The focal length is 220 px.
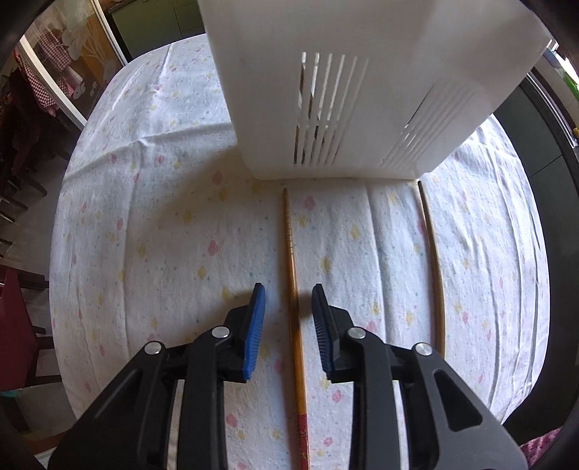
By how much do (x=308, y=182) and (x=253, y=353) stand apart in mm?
110

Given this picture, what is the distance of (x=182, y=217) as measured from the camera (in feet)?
0.457

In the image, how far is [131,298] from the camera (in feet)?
0.407

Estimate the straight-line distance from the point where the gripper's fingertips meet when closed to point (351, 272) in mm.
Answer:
41

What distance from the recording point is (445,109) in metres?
0.071

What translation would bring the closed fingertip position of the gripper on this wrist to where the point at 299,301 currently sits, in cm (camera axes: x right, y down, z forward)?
(0.7, 0.3, -0.3)

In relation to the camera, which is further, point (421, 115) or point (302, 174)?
point (302, 174)

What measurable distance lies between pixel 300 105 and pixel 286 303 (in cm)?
10.5

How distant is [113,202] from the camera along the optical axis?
14.2 centimetres

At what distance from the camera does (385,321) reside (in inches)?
4.89

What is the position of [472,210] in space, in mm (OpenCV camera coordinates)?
(164, -23, 146)

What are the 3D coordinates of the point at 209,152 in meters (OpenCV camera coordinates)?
(-0.059, -0.064, 0.152)

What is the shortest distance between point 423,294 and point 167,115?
0.260 metres

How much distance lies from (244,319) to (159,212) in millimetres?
103

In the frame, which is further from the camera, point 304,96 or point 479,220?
point 479,220

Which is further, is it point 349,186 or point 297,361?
point 349,186

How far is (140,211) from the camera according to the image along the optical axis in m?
0.140

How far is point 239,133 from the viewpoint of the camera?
0.324 ft

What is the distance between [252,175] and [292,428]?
175 millimetres

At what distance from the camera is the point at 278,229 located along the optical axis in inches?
5.44

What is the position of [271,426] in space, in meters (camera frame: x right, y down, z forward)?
(-0.011, 0.123, 0.105)

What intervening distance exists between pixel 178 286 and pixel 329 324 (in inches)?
3.84

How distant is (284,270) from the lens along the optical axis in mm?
132

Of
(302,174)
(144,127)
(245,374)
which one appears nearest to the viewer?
(245,374)

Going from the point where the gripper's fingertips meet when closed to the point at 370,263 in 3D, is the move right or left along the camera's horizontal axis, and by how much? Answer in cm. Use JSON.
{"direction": "right", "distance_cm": 5.2}

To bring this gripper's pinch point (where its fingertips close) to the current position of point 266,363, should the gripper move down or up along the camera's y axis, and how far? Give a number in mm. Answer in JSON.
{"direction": "down", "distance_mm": 41}

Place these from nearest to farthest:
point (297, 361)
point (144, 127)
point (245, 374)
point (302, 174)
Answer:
point (245, 374), point (297, 361), point (302, 174), point (144, 127)
